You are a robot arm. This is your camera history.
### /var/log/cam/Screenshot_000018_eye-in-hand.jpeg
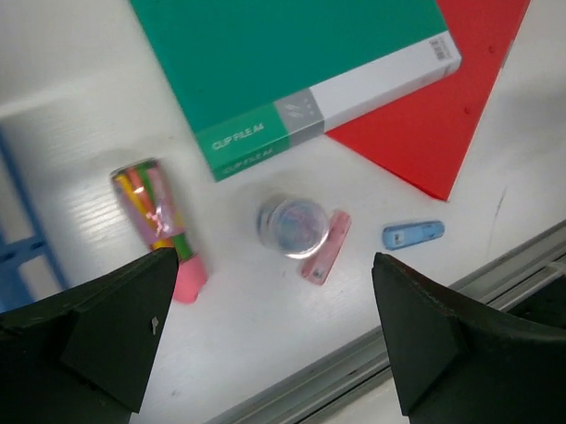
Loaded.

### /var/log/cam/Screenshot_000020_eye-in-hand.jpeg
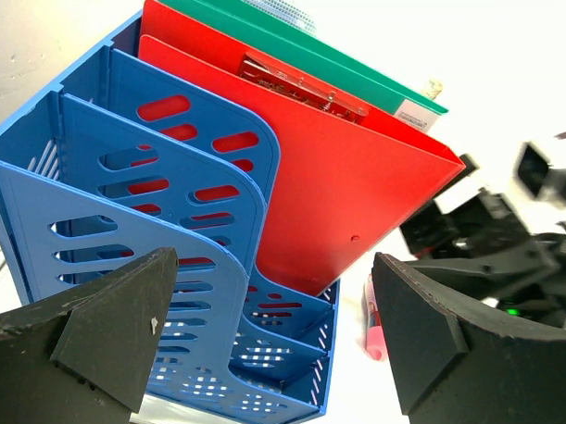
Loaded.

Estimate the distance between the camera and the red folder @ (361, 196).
~0.288 m
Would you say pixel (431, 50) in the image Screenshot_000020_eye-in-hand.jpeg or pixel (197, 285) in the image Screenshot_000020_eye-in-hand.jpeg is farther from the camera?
Pixel (431, 50) in the image Screenshot_000020_eye-in-hand.jpeg
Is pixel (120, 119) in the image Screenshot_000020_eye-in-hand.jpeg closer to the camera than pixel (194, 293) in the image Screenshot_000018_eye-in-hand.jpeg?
Yes
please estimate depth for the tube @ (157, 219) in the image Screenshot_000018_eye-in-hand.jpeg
~0.307 m
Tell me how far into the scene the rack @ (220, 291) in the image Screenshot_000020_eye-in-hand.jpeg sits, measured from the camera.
~0.189 m
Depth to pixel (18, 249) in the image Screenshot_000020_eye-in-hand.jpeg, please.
~0.179 m
